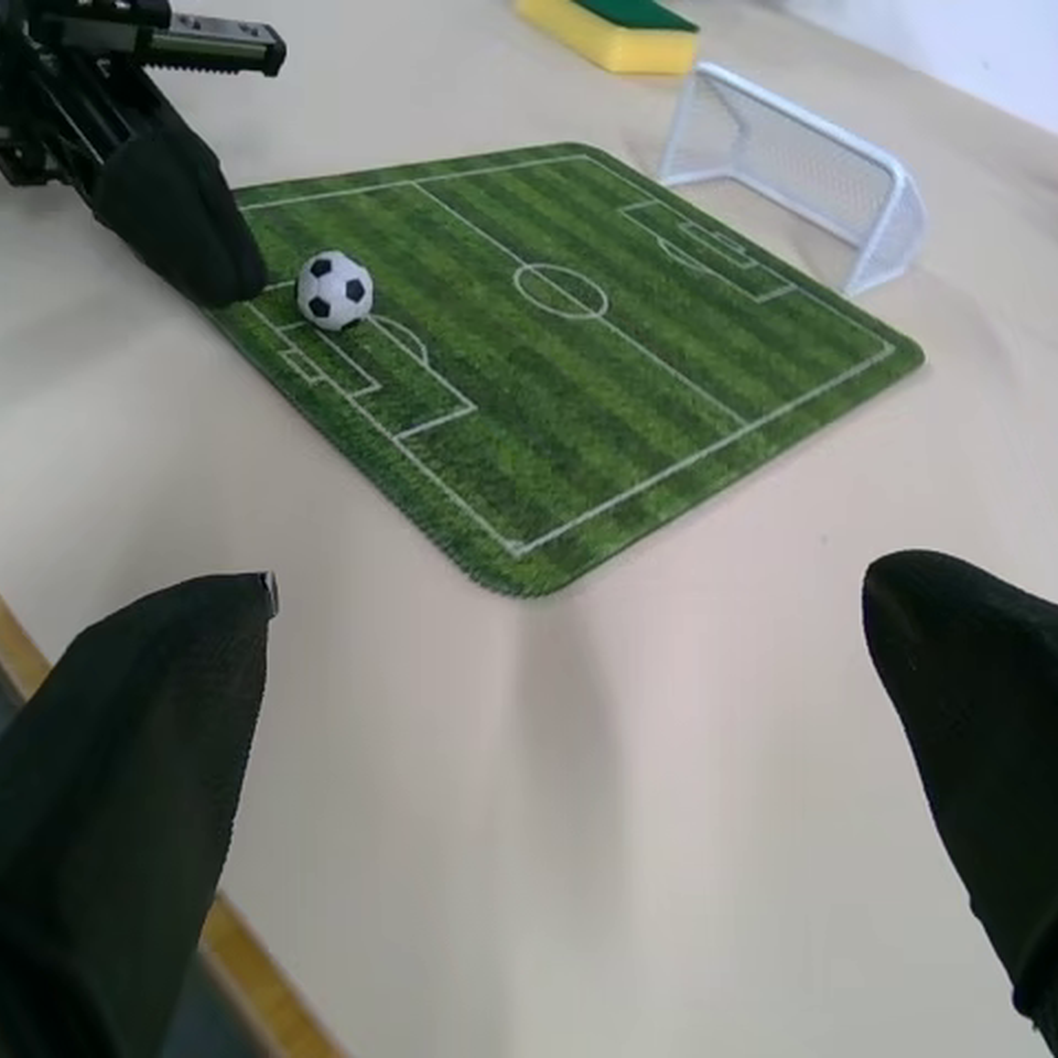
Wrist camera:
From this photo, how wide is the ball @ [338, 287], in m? Approximately 0.022 m.
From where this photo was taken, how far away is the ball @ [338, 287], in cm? Approximately 24.8 cm.
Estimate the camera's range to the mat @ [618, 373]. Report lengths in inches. Approximately 11.0 in.
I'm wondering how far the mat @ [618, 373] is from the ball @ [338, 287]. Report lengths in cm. Approximately 9.1 cm.
